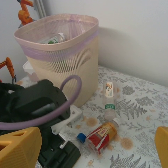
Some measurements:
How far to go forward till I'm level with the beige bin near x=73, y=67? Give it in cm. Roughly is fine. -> about 34 cm
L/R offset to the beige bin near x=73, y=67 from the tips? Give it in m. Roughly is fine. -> left: 0.08 m
